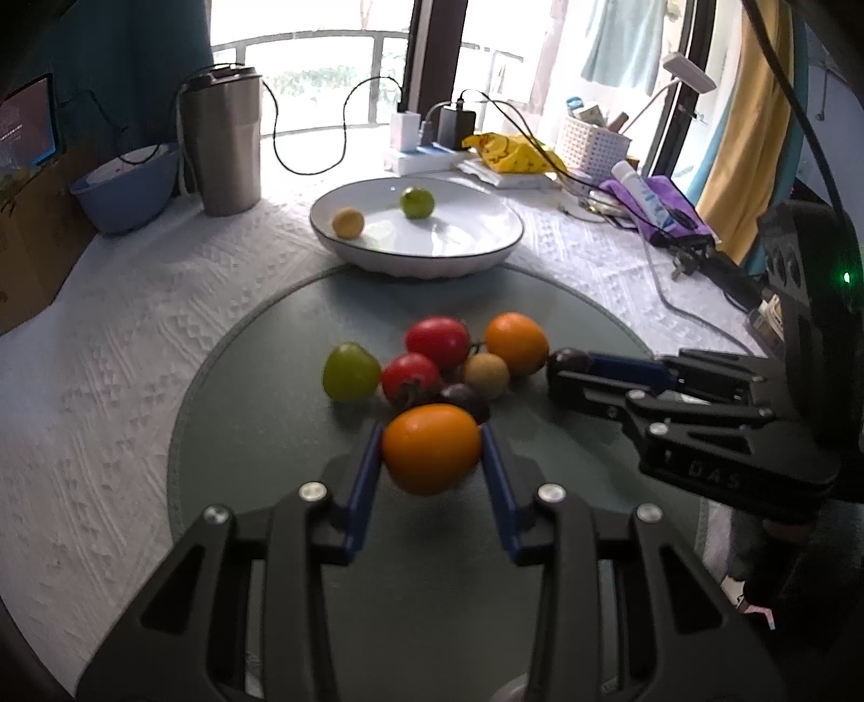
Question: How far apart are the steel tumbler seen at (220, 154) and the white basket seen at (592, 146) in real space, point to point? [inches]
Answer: About 19.7 in apart.

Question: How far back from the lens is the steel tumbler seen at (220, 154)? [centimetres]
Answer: The camera is 23.7 cm from the steel tumbler seen at (220, 154).

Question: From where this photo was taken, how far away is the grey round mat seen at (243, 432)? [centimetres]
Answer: 14.0 cm or so.

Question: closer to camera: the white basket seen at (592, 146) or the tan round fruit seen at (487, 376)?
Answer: The tan round fruit is closer.

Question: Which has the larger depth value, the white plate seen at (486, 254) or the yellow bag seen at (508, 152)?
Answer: That's the yellow bag.

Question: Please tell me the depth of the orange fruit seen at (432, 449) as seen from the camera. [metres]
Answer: Roughly 0.103 m from the viewpoint.

